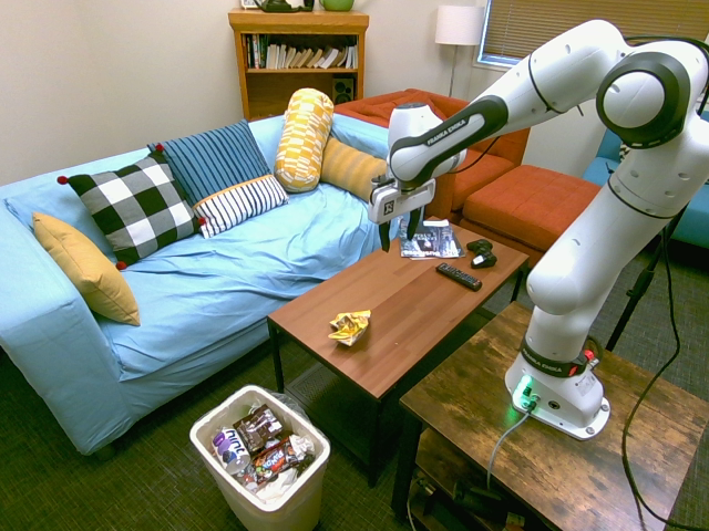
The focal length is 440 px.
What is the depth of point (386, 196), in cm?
98.2
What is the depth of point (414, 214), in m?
1.098
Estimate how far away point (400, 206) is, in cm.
103.3
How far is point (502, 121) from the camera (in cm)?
71.6
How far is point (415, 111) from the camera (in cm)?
89.8
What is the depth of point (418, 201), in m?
1.071
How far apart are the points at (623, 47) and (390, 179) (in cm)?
49.4
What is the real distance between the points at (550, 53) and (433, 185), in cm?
44.8
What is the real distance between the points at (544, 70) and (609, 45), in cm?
8.7
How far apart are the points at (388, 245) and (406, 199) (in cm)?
12.1
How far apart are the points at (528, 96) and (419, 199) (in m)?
0.408
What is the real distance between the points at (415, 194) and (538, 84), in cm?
41.5
